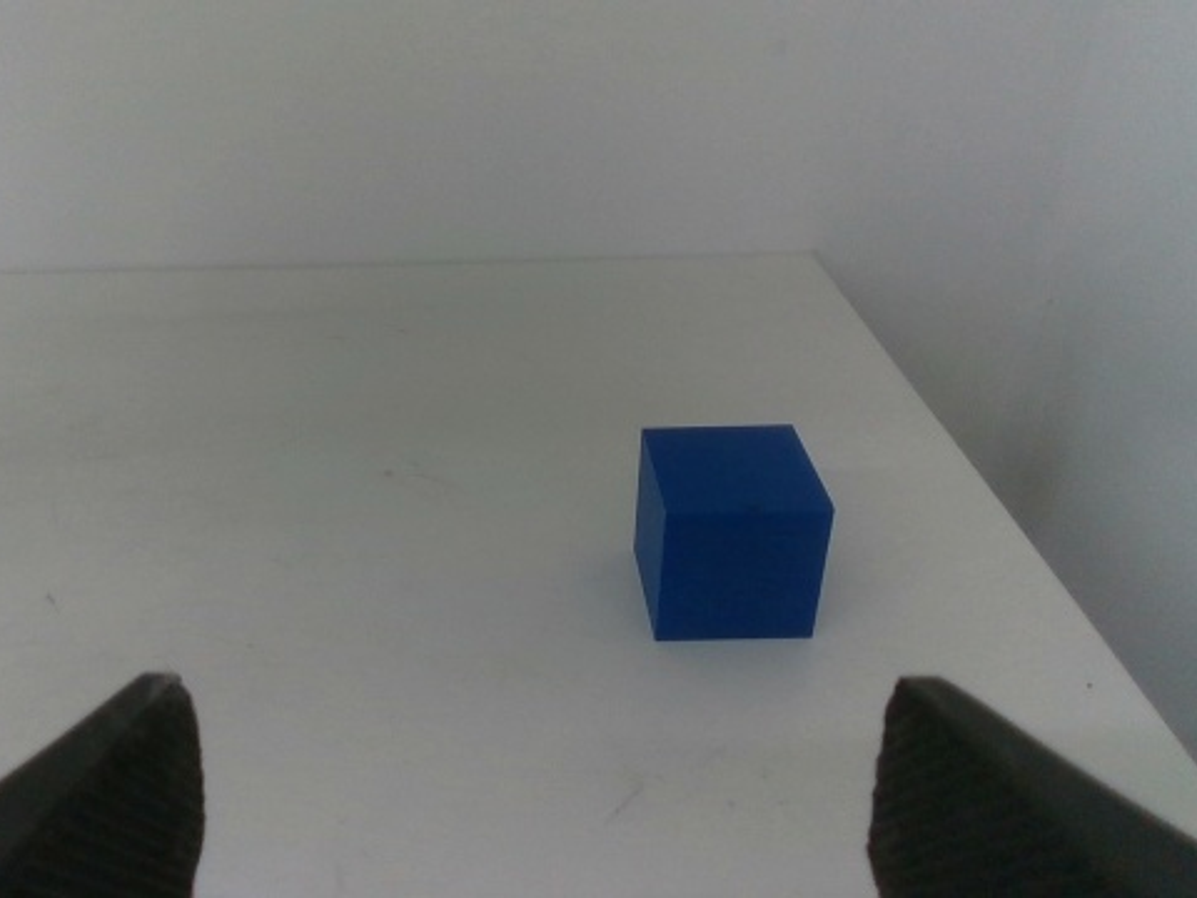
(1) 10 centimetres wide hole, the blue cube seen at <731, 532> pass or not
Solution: Yep.
